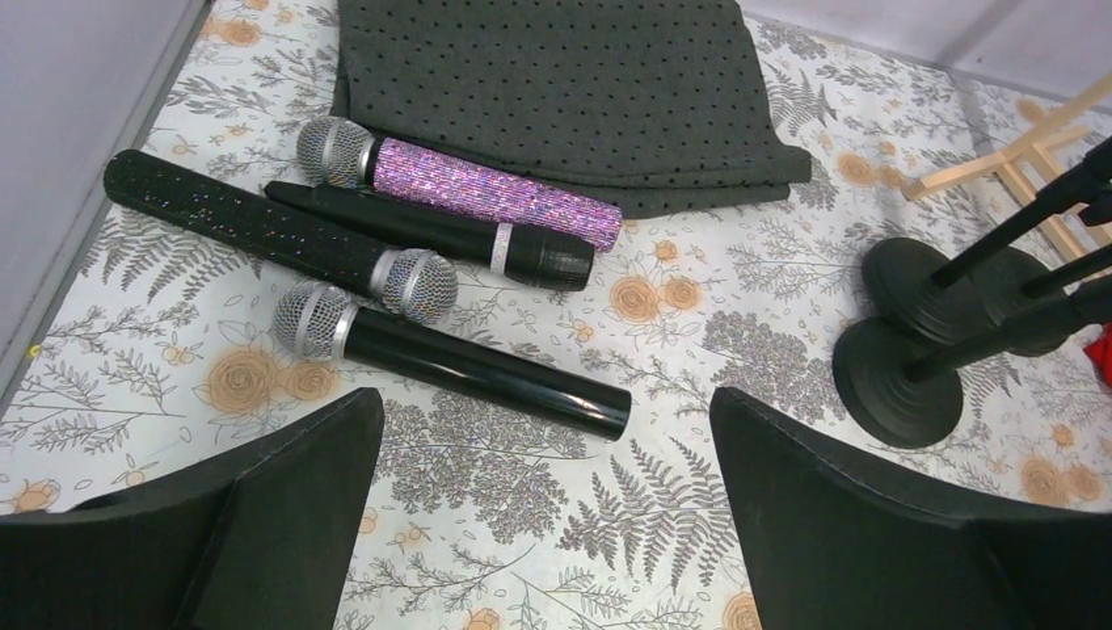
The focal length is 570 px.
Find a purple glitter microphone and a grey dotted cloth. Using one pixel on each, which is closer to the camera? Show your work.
Purple glitter microphone: at (485, 193), depth: about 40.6 cm
Grey dotted cloth: at (565, 79), depth: about 49.9 cm
Compare the depths: 40.6 < 49.9
Closer to the camera: purple glitter microphone
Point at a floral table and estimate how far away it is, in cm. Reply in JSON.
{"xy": [592, 524], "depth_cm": 36.8}
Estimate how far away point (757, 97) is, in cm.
53.4
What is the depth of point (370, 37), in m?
0.45
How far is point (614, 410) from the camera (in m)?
0.36
